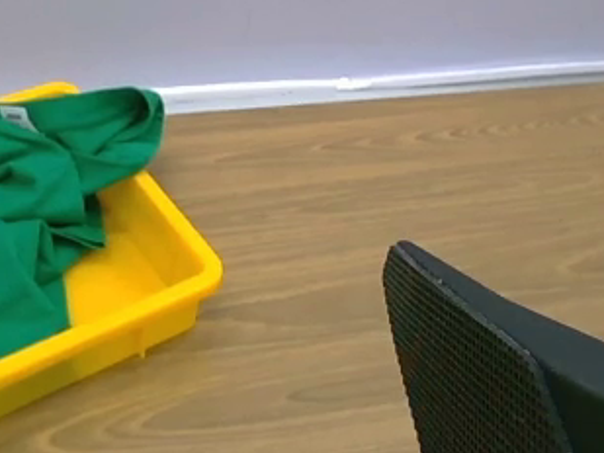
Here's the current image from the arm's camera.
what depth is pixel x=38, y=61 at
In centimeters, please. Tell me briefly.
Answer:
In camera coordinates, pixel x=38, y=61 has a depth of 66.8 cm.
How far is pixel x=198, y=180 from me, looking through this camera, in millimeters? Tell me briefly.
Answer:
The depth of pixel x=198, y=180 is 640 mm.
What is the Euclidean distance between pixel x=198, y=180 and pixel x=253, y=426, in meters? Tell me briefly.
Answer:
The vector from pixel x=198, y=180 to pixel x=253, y=426 has a length of 0.230 m.
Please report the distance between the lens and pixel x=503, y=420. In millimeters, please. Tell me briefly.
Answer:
From where the picture was taken, pixel x=503, y=420 is about 100 mm away.
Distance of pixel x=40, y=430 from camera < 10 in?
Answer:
no
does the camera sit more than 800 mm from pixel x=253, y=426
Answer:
no
